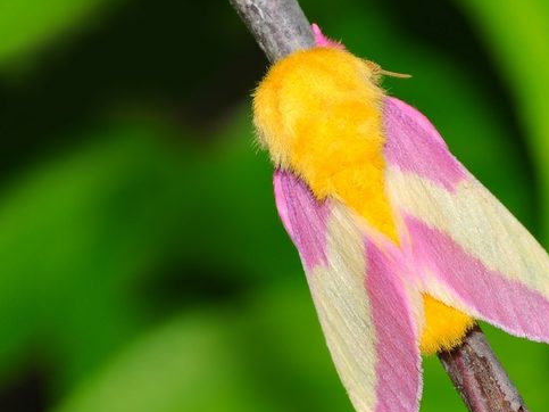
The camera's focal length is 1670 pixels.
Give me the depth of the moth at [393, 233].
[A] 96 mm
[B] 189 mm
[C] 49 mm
[A] 96 mm
